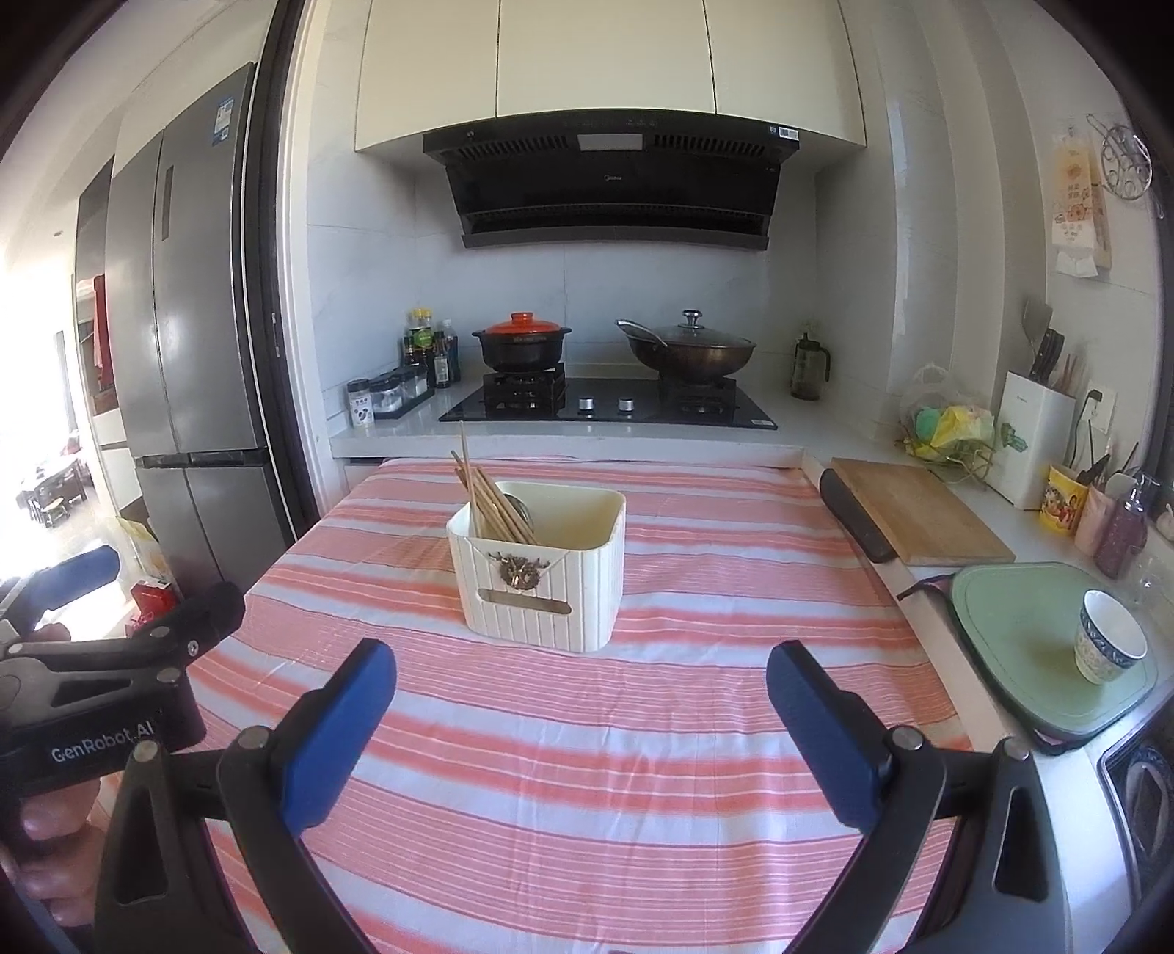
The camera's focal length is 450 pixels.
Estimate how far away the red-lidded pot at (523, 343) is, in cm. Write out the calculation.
True size ≈ 20.3 cm
Edges: (480, 341), (562, 341)
Size in the image = 562 − 480 = 82 px
Distance = focal length × true size ÷ size in the image = 450 × 20.3 ÷ 82 = 111.4 cm
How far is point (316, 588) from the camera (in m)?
0.522
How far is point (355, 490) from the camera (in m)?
0.793
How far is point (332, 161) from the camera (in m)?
0.701
